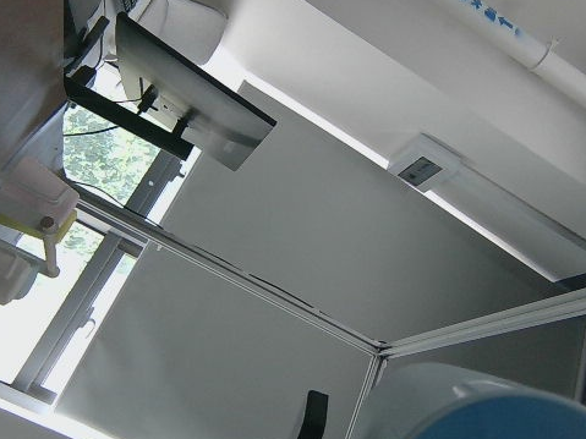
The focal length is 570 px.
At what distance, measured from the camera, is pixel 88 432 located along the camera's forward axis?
7.594 feet

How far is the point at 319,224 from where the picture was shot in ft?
9.340

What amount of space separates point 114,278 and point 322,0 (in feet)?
5.013

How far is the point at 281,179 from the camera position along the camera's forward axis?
2833 mm

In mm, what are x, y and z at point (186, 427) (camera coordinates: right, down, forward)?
(-446, 876, 2428)

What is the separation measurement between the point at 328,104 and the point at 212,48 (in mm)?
602

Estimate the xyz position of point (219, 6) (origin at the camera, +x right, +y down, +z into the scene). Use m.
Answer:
(-0.317, -0.924, 2.480)

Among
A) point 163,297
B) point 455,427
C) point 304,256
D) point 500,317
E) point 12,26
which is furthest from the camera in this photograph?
point 304,256

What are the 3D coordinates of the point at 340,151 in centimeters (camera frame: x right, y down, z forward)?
(24.9, -35.8, 295.6)

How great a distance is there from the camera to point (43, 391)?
244.9 centimetres

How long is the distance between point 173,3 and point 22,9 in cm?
180.2

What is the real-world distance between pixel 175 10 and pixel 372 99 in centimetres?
93.2

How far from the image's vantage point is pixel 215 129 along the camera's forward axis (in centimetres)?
116.7

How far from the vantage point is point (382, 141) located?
9.230 ft

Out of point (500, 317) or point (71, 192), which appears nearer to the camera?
point (71, 192)

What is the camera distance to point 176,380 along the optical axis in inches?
96.46

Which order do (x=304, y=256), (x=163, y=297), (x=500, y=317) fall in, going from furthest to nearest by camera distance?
(x=304, y=256) > (x=163, y=297) > (x=500, y=317)

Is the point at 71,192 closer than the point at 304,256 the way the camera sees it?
Yes

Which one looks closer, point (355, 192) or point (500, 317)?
point (500, 317)

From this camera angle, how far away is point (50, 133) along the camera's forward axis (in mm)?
1080

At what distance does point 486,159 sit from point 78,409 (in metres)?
2.053

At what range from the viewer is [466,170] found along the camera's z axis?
8.846 feet

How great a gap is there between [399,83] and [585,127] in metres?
0.913
